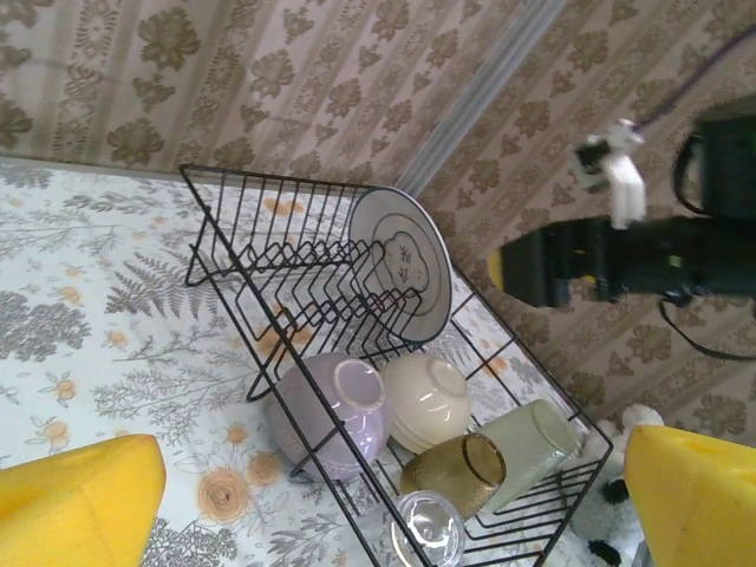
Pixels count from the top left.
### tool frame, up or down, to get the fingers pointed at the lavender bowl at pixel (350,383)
down

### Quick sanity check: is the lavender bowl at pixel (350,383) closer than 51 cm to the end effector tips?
yes

